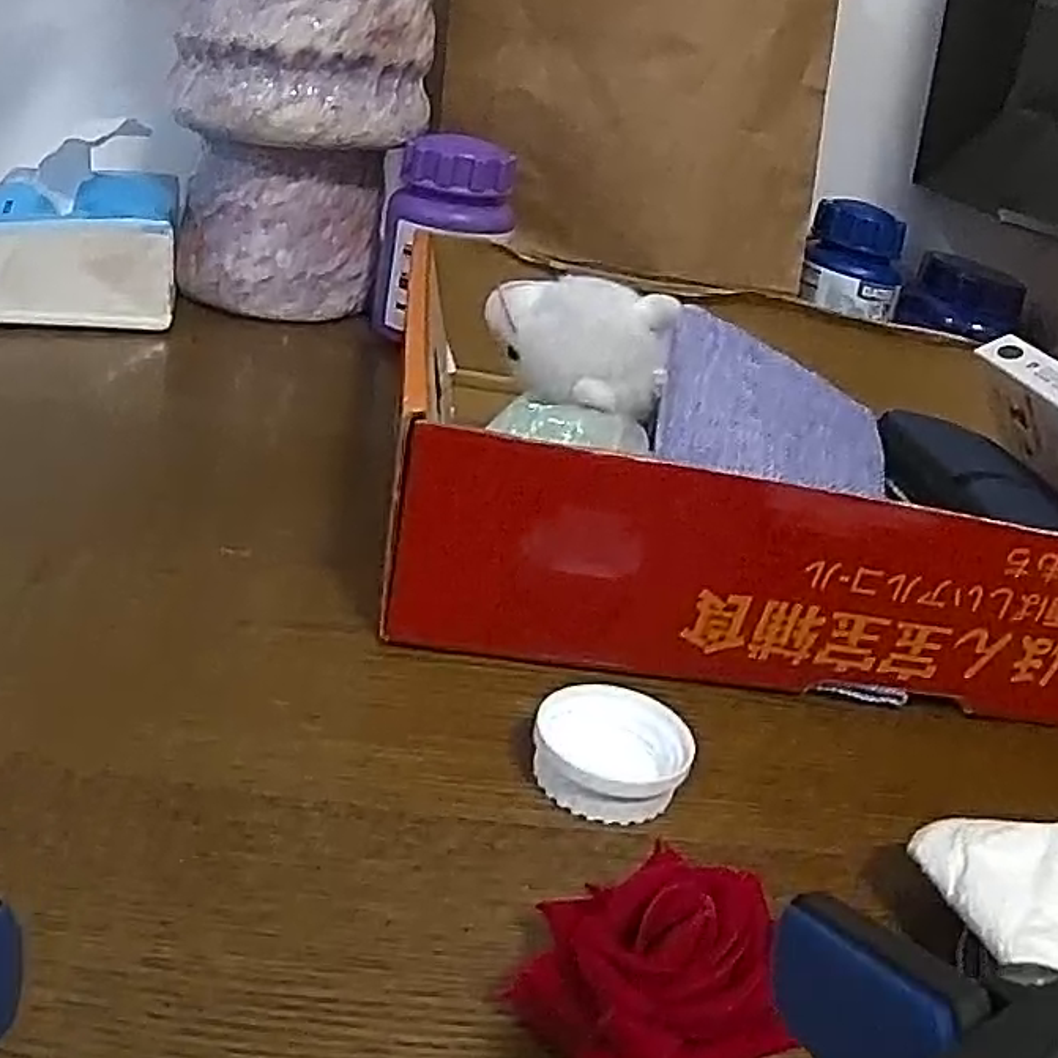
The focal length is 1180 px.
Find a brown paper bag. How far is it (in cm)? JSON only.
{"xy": [639, 29], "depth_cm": 52.4}
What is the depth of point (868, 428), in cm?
41.3
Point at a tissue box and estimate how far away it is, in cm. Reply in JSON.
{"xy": [43, 257], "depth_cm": 50.9}
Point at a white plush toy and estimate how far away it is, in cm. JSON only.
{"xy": [585, 342], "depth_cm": 36.4}
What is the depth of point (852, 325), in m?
0.50
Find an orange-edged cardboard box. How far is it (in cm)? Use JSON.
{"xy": [525, 549], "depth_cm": 31.5}
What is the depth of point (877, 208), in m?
0.59
